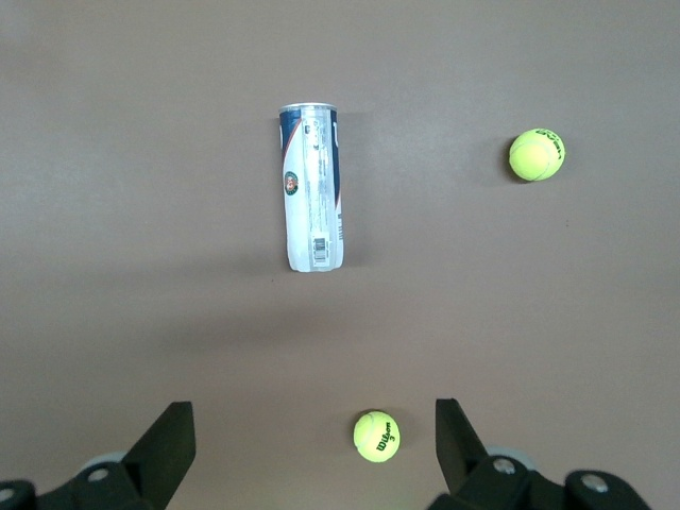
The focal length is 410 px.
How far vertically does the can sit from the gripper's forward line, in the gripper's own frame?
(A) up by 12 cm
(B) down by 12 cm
(A)
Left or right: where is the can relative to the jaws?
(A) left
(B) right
(A)
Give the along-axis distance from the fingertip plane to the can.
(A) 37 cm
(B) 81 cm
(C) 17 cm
(A)
